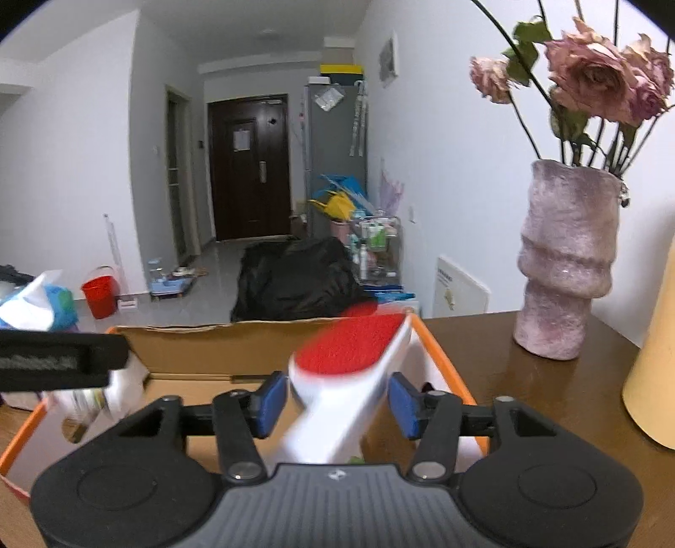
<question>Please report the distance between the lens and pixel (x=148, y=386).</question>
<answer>29.9 centimetres</answer>
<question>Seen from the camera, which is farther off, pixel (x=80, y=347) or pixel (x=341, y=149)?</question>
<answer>pixel (x=341, y=149)</answer>
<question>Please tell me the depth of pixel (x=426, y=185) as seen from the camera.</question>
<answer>139.4 centimetres</answer>
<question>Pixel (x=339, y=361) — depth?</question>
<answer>14.0 centimetres</answer>
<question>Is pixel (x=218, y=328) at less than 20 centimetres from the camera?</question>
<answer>nope</answer>
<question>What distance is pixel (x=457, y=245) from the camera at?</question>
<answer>115.9 centimetres</answer>
